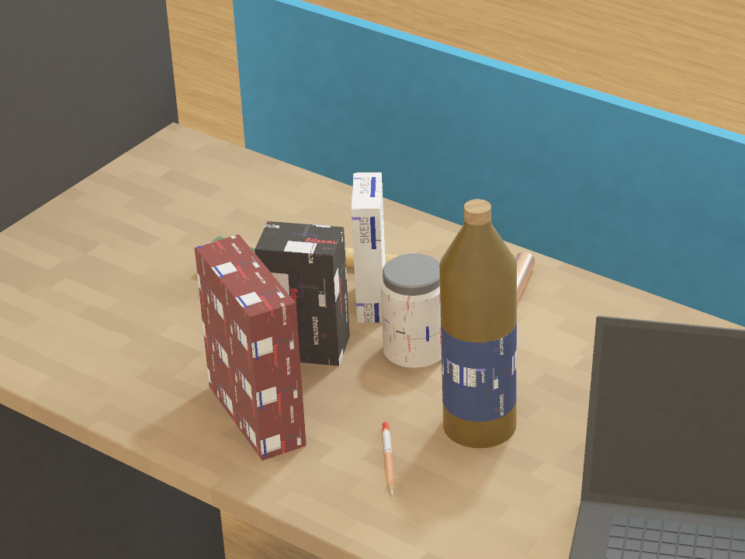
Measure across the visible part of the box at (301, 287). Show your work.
Actual size ≈ 18.1 cm
Opposite edges: (298, 223), (306, 363)
Apparent size = √((306 - 298)² + (363 - 223)²) = 140 px
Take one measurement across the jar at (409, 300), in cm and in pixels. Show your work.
Actual size ≈ 14.2 cm
Opposite edges: (409, 254), (411, 367)
Apparent size = √((411 - 409)² + (367 - 254)²) = 113 px
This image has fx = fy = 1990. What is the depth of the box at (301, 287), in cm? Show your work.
Distance = focal length × actual size / apparent size = 1990 × 18.1 / 140 = 257.3 cm
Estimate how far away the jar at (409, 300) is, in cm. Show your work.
Distance = focal length × actual size / apparent size = 1990 × 14.2 / 113 = 250.1 cm
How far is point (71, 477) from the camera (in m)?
3.104
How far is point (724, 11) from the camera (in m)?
5.330
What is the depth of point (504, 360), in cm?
229.9
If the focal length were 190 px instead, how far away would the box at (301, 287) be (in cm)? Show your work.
Distance = focal length × actual size / apparent size = 190 × 18.1 / 140 = 24.6 cm
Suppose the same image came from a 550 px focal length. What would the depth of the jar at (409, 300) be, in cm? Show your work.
Distance = focal length × actual size / apparent size = 550 × 14.2 / 113 = 69.1 cm
